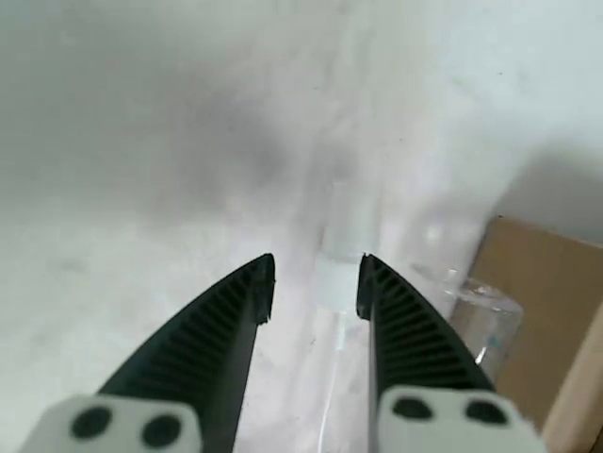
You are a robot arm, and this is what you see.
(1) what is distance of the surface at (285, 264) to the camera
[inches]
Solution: Around 6.3 in.
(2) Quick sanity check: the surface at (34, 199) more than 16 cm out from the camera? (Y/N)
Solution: N
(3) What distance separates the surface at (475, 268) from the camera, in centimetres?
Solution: The depth is 20.5 cm.
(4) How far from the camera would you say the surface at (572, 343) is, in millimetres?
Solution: Looks like 164 mm.
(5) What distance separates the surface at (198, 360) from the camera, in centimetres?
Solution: Somewhere near 9.4 cm.
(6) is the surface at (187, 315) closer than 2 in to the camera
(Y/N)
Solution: N
